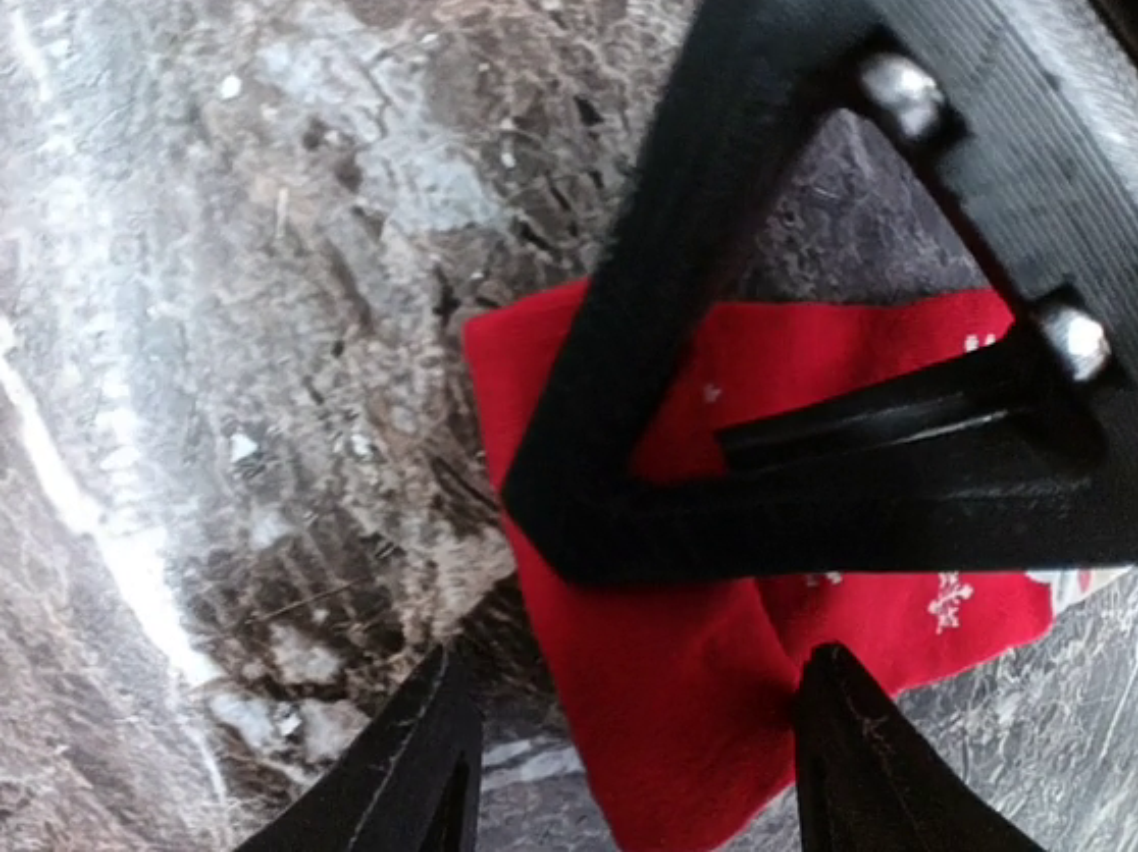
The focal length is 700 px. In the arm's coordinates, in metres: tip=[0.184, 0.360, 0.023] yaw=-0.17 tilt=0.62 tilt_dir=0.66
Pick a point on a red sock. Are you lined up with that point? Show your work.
Red sock: pixel (678, 677)
Going straight down, the gripper lands at: (635, 717)
Error right in the picture ~ 0.002 m
Error up in the picture ~ 0.010 m
Picture right, in the arm's axes = (cos(yaw), sin(yaw)) = (cos(-0.17), sin(-0.17)) = (0.986, -0.169)
Picture up, in the arm's axes = (-sin(yaw), cos(yaw)) = (0.169, 0.986)
Move = error right * picture right + error up * picture up = 0.002 * (0.986, -0.169) + 0.010 * (0.169, 0.986) = (0.004, 0.010) m
New position = tip + move = (0.184, 0.360) + (0.004, 0.010) = (0.188, 0.370) m
Length of the move = sqrt(0.004**2 + 0.010**2) = 0.011 m
Lined up (within 0.02 m)? 0.011 < 0.02, so yes
